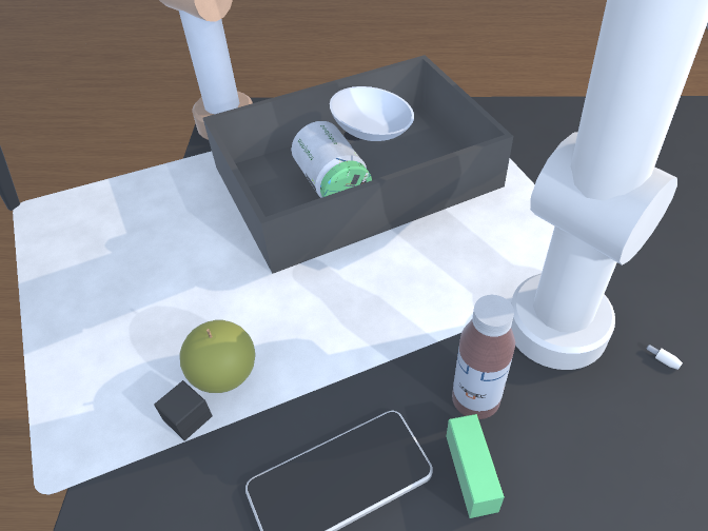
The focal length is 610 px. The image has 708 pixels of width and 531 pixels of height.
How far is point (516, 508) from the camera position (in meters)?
0.483

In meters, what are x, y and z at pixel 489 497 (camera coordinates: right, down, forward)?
(0.102, 0.175, 0.457)

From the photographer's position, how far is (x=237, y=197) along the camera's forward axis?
0.698 m

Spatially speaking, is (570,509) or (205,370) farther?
(205,370)

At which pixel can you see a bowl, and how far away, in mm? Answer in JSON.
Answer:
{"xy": [371, 113], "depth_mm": 762}

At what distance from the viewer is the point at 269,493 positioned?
49.5 centimetres

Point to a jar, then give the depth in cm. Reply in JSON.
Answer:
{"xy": [328, 159], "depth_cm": 68.3}

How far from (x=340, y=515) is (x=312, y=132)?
424mm

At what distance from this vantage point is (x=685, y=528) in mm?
465

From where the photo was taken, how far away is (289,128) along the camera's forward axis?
0.782 metres

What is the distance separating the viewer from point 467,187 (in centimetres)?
70.7

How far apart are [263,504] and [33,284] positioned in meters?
0.361

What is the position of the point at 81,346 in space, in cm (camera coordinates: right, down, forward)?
(-26.3, 7.8, 61.1)

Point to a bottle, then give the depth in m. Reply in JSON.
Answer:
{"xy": [484, 357], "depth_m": 0.467}

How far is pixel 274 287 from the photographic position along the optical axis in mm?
649

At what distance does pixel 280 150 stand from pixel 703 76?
236.7 cm

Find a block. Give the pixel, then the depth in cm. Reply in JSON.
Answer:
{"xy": [474, 466], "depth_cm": 47.4}

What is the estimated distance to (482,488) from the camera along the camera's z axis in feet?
1.517

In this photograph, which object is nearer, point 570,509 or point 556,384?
point 570,509

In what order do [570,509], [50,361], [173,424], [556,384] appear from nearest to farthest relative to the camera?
[570,509] → [173,424] → [556,384] → [50,361]

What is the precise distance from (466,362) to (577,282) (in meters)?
0.116
